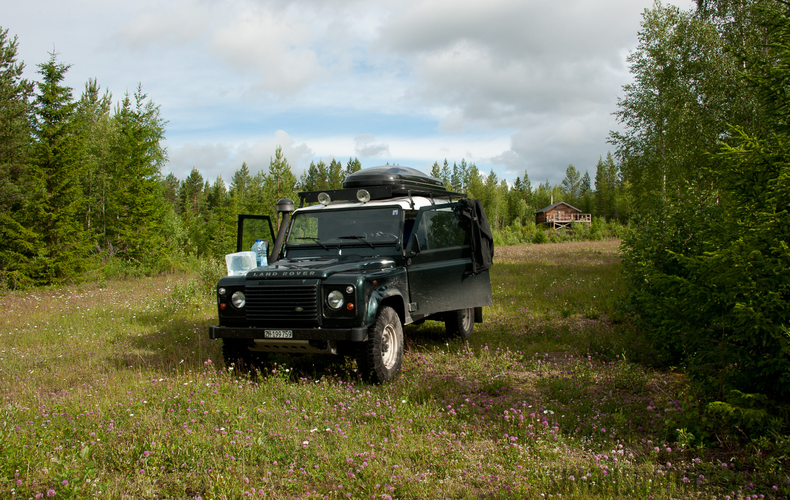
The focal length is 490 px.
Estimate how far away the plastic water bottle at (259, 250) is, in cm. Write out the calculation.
Endpoints: (259, 238), (258, 266)
True size ≈ 38.9 cm
Size in the image = √((259 - 258)² + (266 - 238)²) = 28 px
Distance from the camera = focal length · true size / size in the image = 490 · 38.9 / 28 = 680.8 cm
